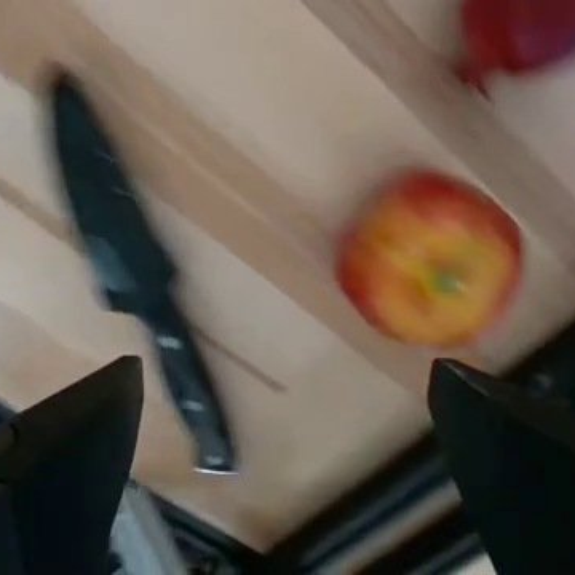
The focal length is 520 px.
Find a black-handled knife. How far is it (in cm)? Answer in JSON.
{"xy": [126, 273], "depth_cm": 21.0}
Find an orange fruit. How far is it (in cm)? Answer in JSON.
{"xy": [428, 261], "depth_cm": 16.5}
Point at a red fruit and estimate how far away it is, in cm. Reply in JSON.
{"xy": [526, 32], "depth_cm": 15.0}
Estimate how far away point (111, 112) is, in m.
0.196
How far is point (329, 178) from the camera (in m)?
0.205
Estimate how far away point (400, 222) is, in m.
0.165
